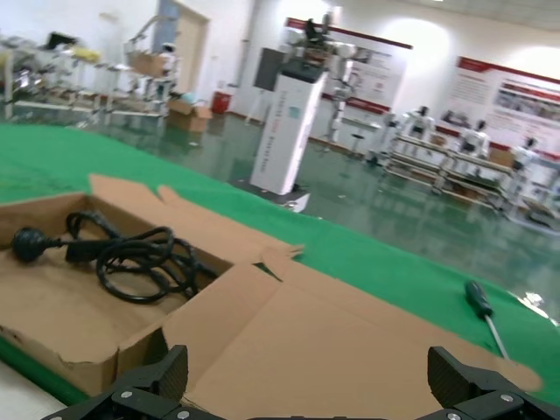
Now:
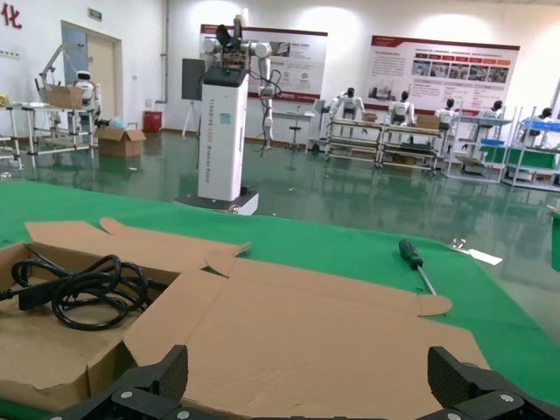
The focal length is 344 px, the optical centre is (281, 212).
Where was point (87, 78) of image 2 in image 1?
[171, 50]
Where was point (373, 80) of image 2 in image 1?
[450, 103]
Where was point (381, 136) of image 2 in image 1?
[446, 162]
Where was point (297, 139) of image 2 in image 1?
[357, 148]
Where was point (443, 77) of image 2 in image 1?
[528, 113]
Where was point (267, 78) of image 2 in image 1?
[344, 80]
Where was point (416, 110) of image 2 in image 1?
[491, 143]
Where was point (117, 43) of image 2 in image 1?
[206, 22]
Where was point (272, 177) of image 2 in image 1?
[324, 180]
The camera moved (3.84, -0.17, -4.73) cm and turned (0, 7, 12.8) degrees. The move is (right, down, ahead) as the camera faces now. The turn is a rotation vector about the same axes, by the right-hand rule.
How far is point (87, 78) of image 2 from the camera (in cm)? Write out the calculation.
Match in image 1: (171, 50)
Lens distortion: small
Without the rotation = (171, 50) rotated by (0, -7, -12.8) degrees = (87, 76)
Shift in y = 76 − 78 = -2 px, too small to triangulate
Depth by eye ≈ 504.4 cm
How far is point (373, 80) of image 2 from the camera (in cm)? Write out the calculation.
Match in image 1: (450, 103)
Lens distortion: small
Without the rotation = (450, 103) rotated by (0, -7, -12.8) degrees = (374, 79)
Shift in x = 374 − 373 = 1 px, too small to triangulate
Depth by eye ≈ 619.4 cm
